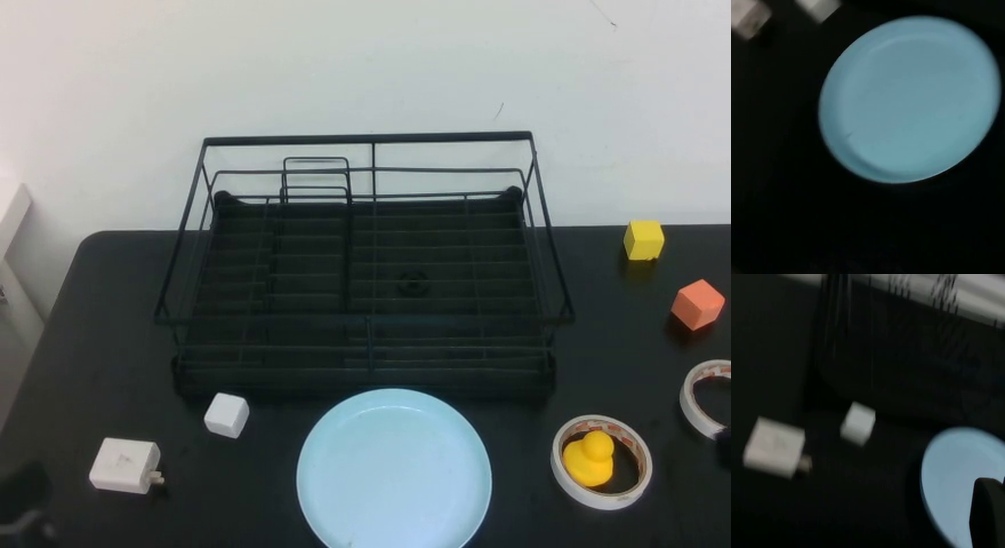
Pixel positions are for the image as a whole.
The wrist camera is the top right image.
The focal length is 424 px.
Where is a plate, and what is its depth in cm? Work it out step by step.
Location: (909, 96)
Opposite edges: (844, 165), (975, 34)
Apparent size = √((975 − 844)² + (165 − 34)²) = 185 px
Real size ≈ 19.2 cm
Depth = focal length × real size ÷ apparent size = 424 × 19.2 ÷ 185 = 44.0 cm
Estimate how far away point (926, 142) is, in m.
0.420
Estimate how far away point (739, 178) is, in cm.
47.3
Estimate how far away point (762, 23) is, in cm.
53.6
